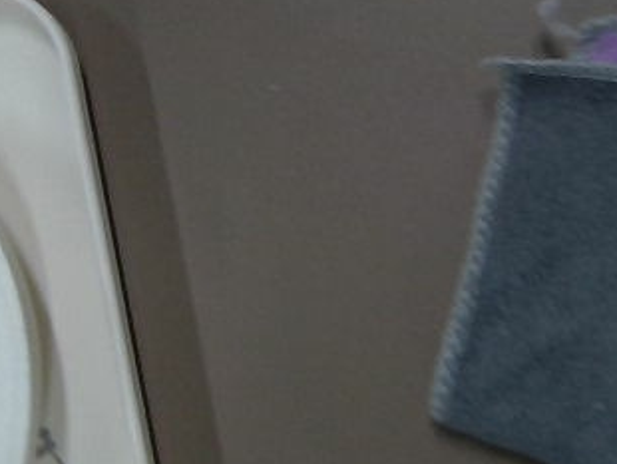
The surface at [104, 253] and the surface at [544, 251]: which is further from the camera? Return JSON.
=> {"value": "surface at [104, 253]"}
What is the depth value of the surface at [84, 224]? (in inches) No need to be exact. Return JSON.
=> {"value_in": 12}
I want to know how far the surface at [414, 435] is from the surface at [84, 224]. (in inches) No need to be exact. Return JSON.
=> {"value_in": 5}
